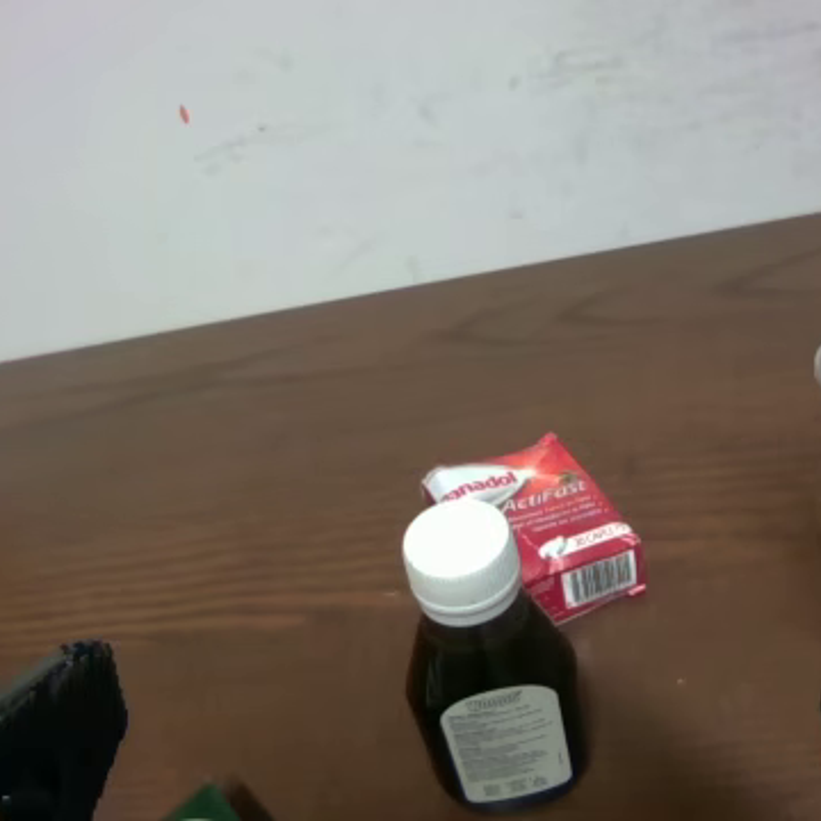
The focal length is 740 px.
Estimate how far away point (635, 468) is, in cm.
37.6
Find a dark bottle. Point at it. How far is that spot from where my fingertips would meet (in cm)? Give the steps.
Where the fingertips would meet: at (446, 674), depth ≈ 9.5 cm
Dark bottle: at (491, 669), depth ≈ 20.6 cm
Forward = object depth - fingertip depth = 20.6 - 9.5 = 11.1 cm
Right of the fingertips ≈ 1.1 cm
Down from the fingertips ≈ 3.8 cm
Total distance = √(forward² + right² + down²) = √(11.1² + 1.1² + 3.8²) = 11.8 cm
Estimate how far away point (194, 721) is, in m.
0.30
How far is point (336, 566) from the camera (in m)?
0.36
